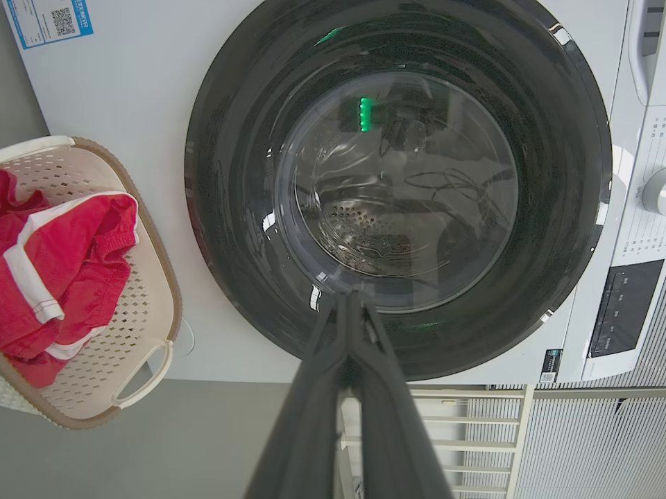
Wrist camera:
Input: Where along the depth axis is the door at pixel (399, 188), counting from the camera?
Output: About 45.3 cm
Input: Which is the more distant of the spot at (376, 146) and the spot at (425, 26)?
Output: The spot at (376, 146)
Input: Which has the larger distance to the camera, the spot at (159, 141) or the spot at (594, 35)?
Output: The spot at (159, 141)
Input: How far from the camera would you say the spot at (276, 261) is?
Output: About 47.1 cm
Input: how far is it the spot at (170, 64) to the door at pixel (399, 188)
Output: About 32.4 cm
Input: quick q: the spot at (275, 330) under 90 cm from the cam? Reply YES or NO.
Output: YES
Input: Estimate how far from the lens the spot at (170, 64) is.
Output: About 43.0 cm
